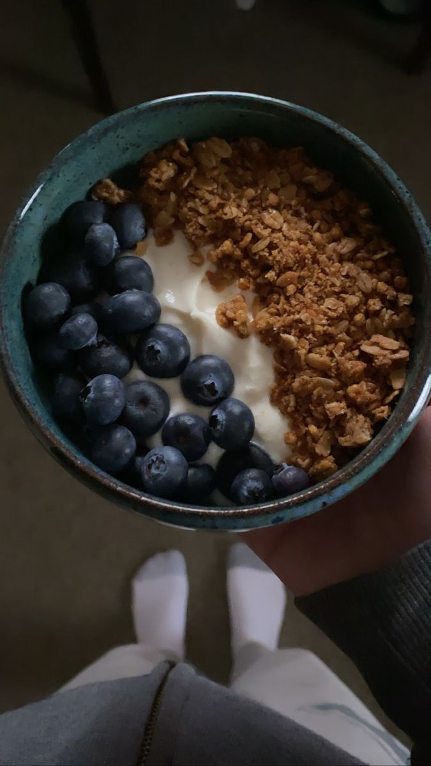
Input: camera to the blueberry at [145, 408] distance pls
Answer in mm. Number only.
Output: 303
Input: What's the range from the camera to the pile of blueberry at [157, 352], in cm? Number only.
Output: 30.3
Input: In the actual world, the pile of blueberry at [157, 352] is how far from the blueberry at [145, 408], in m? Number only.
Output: 0.017
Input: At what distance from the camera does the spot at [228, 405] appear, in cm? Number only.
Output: 30.3
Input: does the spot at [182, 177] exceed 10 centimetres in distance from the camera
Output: Yes.
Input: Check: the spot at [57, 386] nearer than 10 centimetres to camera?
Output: No.
